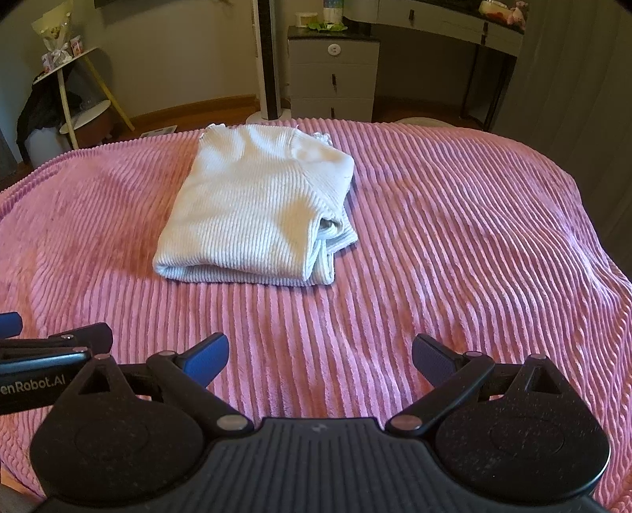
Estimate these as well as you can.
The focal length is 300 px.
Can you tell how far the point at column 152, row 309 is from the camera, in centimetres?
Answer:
It's 26.9 centimetres away.
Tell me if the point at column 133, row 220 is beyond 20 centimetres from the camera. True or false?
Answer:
true
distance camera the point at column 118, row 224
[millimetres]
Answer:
340 millimetres from the camera.
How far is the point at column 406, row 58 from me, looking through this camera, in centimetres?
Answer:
Estimated at 141.6 centimetres.
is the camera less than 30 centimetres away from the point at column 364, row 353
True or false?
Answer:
true
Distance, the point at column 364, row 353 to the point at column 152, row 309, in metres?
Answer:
~0.215 metres
